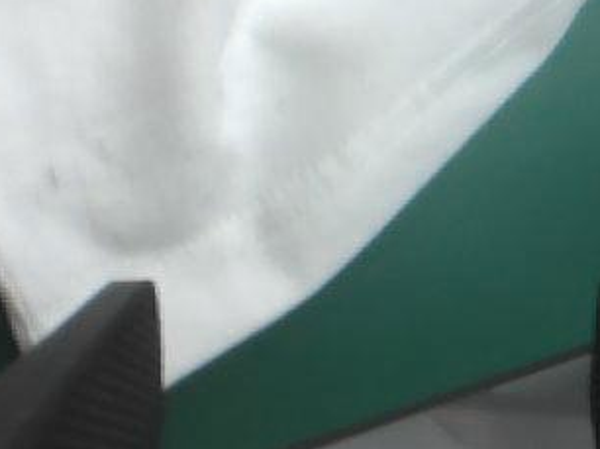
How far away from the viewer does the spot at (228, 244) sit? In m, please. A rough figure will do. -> Around 0.19 meters.
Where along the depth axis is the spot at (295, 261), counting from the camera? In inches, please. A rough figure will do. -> Around 8 inches.
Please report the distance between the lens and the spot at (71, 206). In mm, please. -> Around 183 millimeters.
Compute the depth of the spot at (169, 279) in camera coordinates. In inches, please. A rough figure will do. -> Around 8 inches.
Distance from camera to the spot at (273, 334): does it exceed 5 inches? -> Yes.
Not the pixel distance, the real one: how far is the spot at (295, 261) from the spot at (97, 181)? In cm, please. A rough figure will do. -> Around 4 centimeters.
